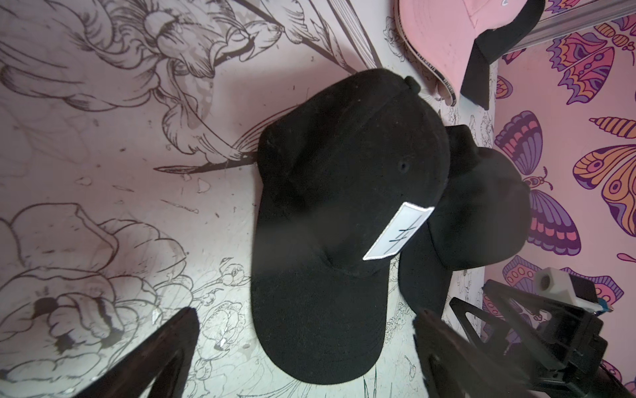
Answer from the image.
The point at (514,351) is how far from the camera?
(1) 40.2 cm (2) 28.4 cm (3) 56.8 cm (4) 20.1 cm
2
The point at (261,25) is how far from the camera?
(1) 26.5 cm (2) 14.3 cm
2
The point at (532,326) is how far from the camera?
(1) 23.6 cm (2) 7.1 cm (3) 13.0 cm (4) 3.9 cm
1
The point at (549,176) is how far from the camera?
(1) 26.0 cm (2) 51.8 cm
2
The point at (273,119) is how far from the camera?
(1) 24.0 cm (2) 15.3 cm
2
The point at (434,242) is how far from the camera?
(1) 8.7 cm (2) 33.8 cm (3) 4.4 cm (4) 17.1 cm
2
How much distance separates the camera from the point at (531,159)?
(1) 54.3 cm (2) 105.3 cm
1
